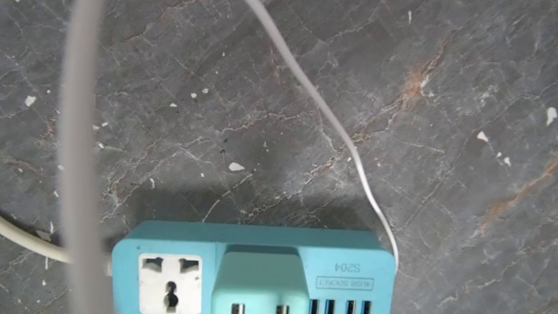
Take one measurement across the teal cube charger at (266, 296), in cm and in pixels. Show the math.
Real span ≈ 3.9 cm
Edge pixels: (211, 295), (308, 298)
Apparent span = √((308 - 211)² + (298 - 295)²) = 97 px
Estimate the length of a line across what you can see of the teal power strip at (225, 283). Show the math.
Real span ≈ 15.7 cm
Edge pixels: (113, 279), (392, 291)
Apparent span = √((392 - 113)² + (291 - 279)²) = 279 px
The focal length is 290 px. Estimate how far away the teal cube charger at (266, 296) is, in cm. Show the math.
Depth = focal length · real span / apparent span = 290 · 3.9 / 97 = 11.7 cm
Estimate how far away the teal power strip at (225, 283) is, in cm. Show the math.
Depth = focal length · real span / apparent span = 290 · 15.7 / 279 = 16.3 cm
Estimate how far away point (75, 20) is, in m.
0.163
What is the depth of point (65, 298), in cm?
19.1
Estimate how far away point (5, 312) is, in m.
0.189
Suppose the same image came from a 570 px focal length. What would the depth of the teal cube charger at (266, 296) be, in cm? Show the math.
Depth = focal length · real span / apparent span = 570 · 3.9 / 97 = 22.9 cm
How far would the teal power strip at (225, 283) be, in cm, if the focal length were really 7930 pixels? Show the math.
Depth = focal length · real span / apparent span = 7930 · 15.7 / 279 = 446.2 cm
